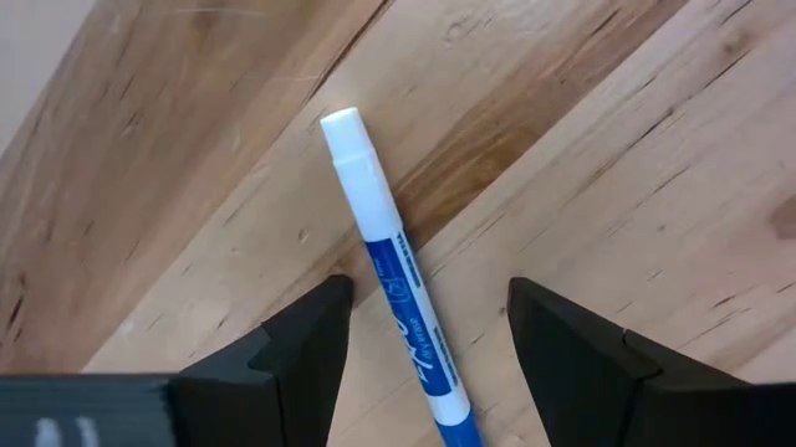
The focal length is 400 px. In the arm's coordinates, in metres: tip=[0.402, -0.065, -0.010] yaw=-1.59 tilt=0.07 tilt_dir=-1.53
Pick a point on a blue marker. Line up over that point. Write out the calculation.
Blue marker: pixel (401, 298)
Where the gripper would land: (437, 297)
Offset right in the image ≈ -0.011 m
Offset up in the image ≈ 0.014 m
Image right, in the arm's axes = (cos(yaw), sin(yaw)) = (cos(-1.59), sin(-1.59)) = (-0.019, -1.000)
Image up, in the arm's axes = (-sin(yaw), cos(yaw)) = (1.000, -0.019)
Move = offset right × image right + offset up × image up = -0.011 × (-0.019, -1.000) + 0.014 × (1.000, -0.019) = (0.014, 0.011) m
Goal = tip + move = (0.402, -0.065) + (0.014, 0.011) = (0.416, -0.054) m
Length of the move = √(0.014² + 0.011²) = 0.018 m
Already lined up (within 0.02 m)? 0.018 < 0.02, so yes
